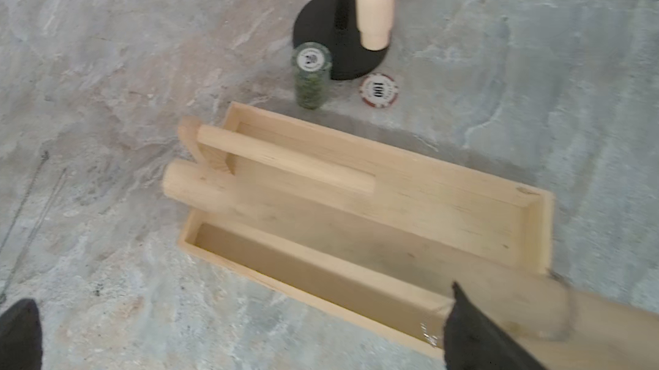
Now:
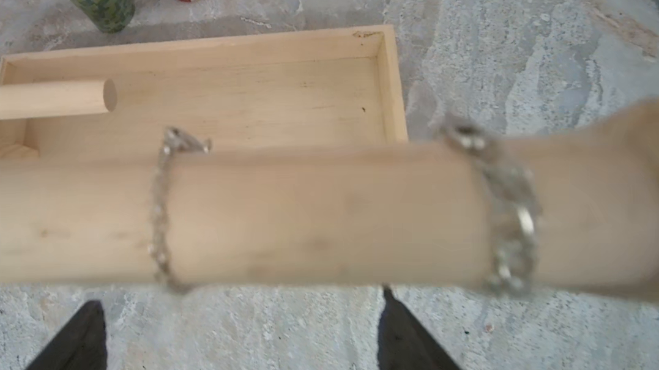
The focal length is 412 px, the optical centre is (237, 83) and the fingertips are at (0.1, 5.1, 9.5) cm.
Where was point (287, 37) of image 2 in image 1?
[461, 170]
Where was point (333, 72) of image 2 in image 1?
[486, 208]
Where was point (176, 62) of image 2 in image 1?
[361, 154]
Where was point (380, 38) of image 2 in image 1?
[538, 199]
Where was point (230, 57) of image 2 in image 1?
[405, 166]
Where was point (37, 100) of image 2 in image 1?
[328, 172]
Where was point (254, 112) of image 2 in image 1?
[412, 215]
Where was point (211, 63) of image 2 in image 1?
[386, 164]
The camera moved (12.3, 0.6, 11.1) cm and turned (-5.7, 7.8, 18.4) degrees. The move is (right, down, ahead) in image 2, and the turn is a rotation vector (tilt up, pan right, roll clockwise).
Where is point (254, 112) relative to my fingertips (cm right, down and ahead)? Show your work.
In image 1: (412, 215)
Lens distortion: small
Without the rotation = (412, 215) rotated by (5.7, -7.8, -18.4) degrees = (371, 118)
Parallax in x = 371 - 254 = 117 px
Pixels from centre = 371 - 237 = 134 px
Depth = (focal length * move right - pixels from centre * move ahead) / parallax = (412 * 12.3 - 134 * 11.1) / 117 = (5067.6 - 1487.4) / 117 = 3580.2 / 117 = 30.6 cm
Right of the camera ~ 1.2 cm
Down from the camera ~ 2.0 cm
From the fingertips = (right, down, depth) - fingertips = (1.2, 2.0, 30.6) - (0.1, 5.1, 9.5) = (1.1, -3.1, 21.1) cm
Between the fingers? no
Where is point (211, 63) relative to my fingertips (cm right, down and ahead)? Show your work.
In image 1: (386, 164)
Lens distortion: small
Without the rotation = (386, 164) rotated by (5.7, -7.8, -18.4) degrees = (335, 81)
Parallax in x = 335 - 211 = 124 px
Pixels from centre = 335 - 237 = 98 px
Depth = (focal length * move right - pixels from centre * move ahead) / parallax = (412 * 12.3 - 98 * 11.1) / 124 = (5067.6 - 1087.8) / 124 = 3979.8 / 124 = 32.1 cm
Right of the camera ~ -2.0 cm
Down from the camera ~ -1.4 cm
From the fingertips = (right, down, depth) - fingertips = (-2.0, -1.4, 32.1) - (0.1, 5.1, 9.5) = (-2.1, -6.5, 22.6) cm
Between the fingers? no
